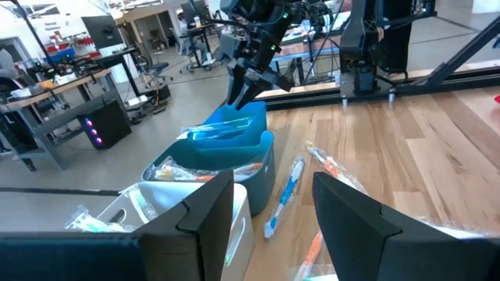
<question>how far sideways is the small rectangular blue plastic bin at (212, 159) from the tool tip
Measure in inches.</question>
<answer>left: 3.4</answer>
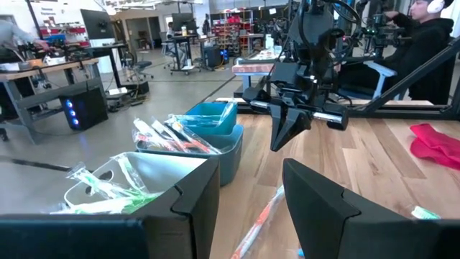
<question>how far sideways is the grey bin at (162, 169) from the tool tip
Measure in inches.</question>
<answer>left: 5.4</answer>
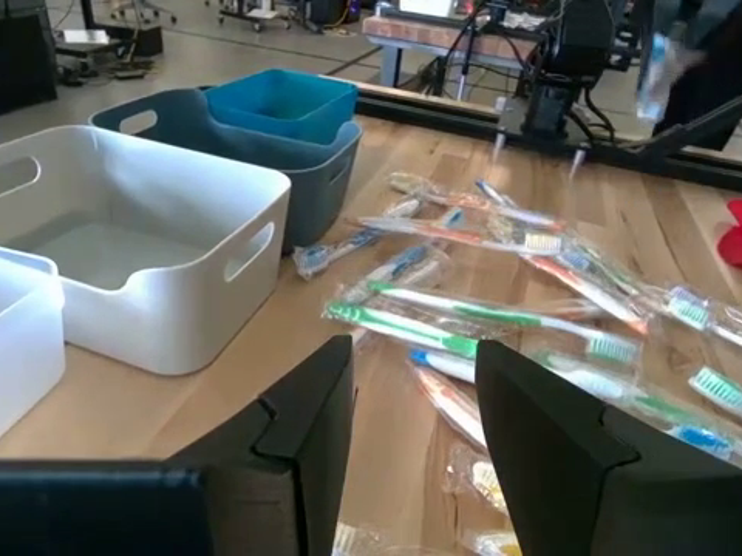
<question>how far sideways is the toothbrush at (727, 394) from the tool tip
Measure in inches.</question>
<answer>right: 8.5</answer>
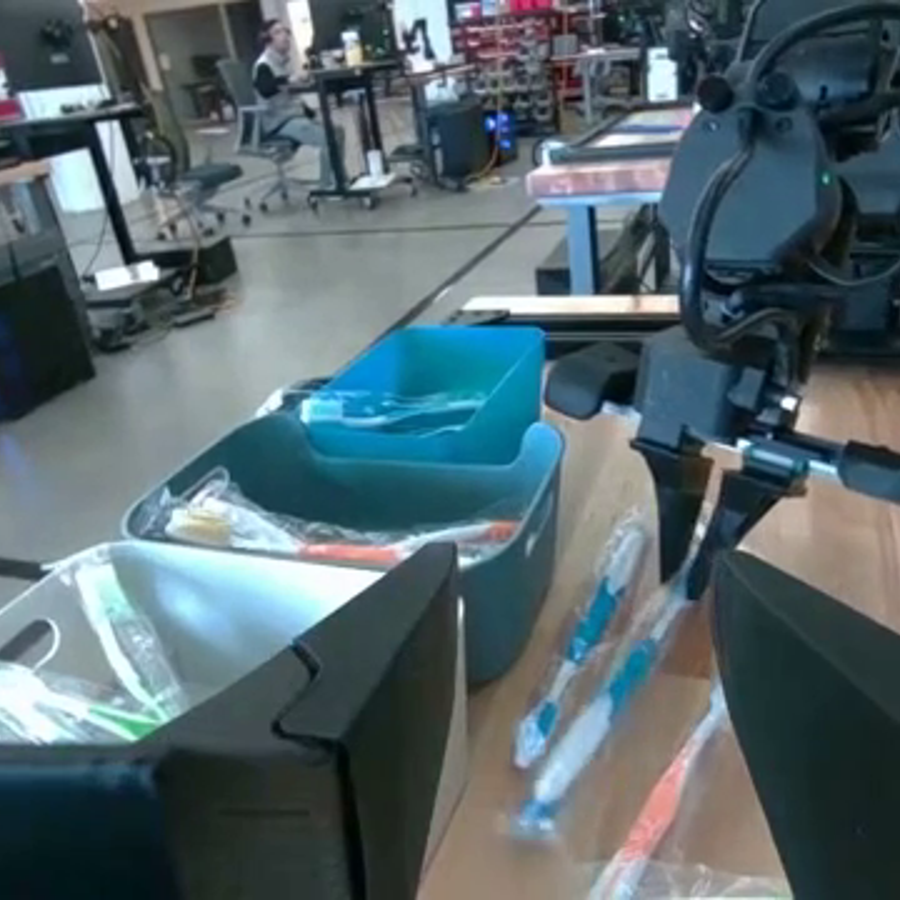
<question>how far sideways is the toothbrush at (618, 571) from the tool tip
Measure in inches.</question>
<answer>right: 1.8</answer>
